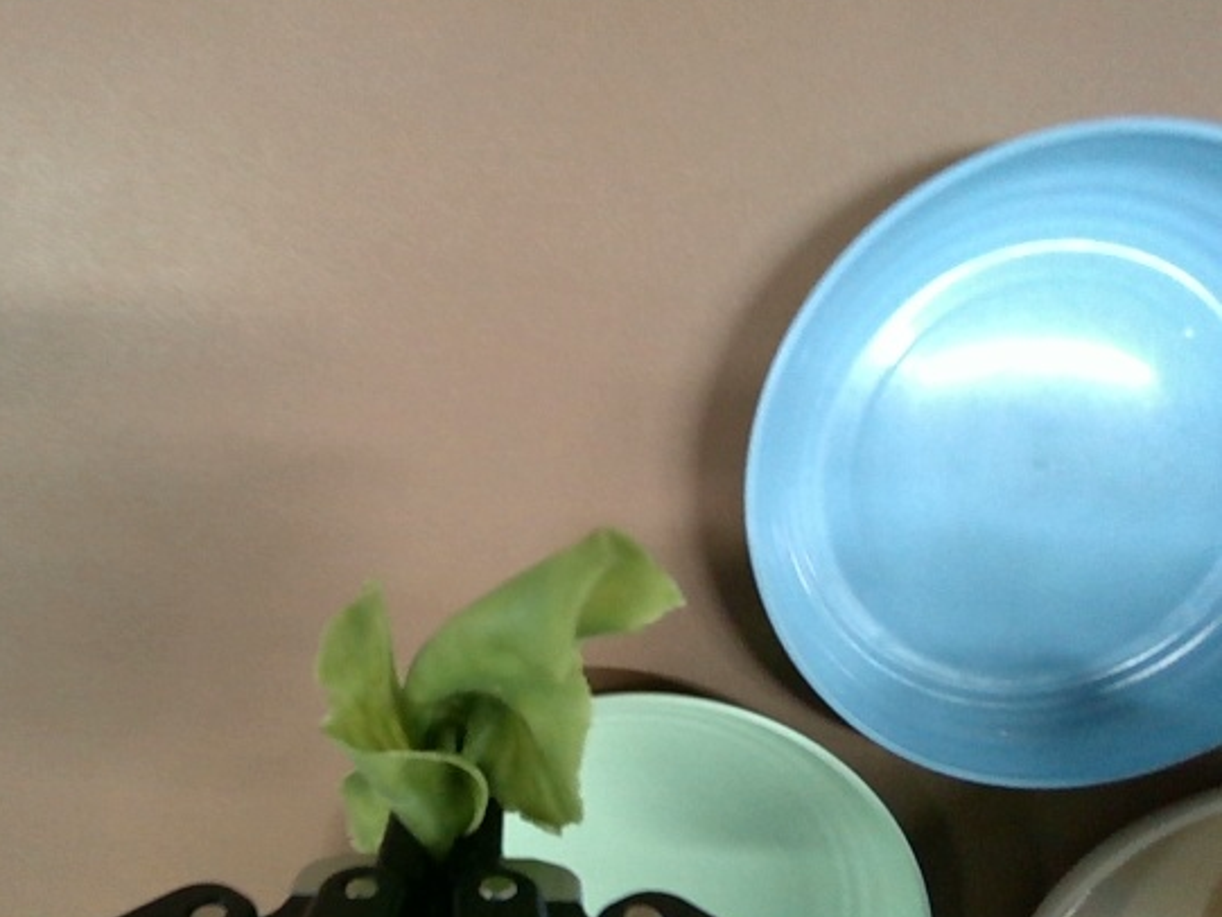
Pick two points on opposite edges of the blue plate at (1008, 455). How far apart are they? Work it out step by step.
True size ≈ 18.7 cm
Edge pixels: (982, 152), (982, 782)
Apparent size = 782 - 152 = 630 px
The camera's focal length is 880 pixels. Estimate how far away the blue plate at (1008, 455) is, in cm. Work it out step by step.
Distance from the camera = focal length · true size / apparent size = 880 · 18.7 / 630 = 26.1 cm
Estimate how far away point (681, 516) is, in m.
0.285
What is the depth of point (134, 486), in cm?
28.9
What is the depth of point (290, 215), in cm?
26.8
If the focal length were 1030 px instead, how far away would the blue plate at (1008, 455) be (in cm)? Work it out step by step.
Distance from the camera = focal length · true size / apparent size = 1030 · 18.7 / 630 = 30.6 cm
